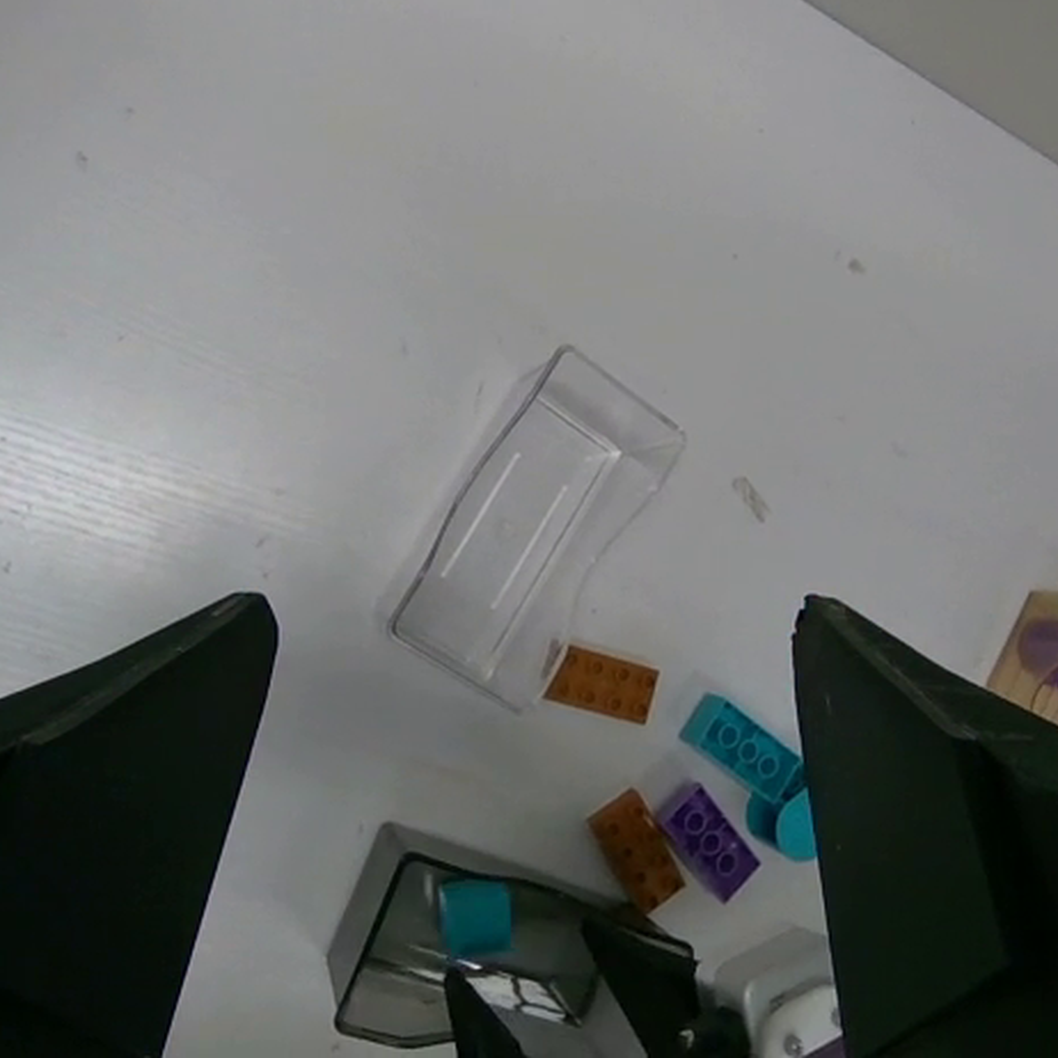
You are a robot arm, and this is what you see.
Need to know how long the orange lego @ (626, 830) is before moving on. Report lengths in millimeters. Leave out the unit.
64
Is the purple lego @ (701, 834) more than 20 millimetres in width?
yes
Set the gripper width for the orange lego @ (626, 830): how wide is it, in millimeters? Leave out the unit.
32
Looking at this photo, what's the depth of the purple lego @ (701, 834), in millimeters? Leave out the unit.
493
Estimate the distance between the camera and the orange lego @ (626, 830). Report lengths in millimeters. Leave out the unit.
489
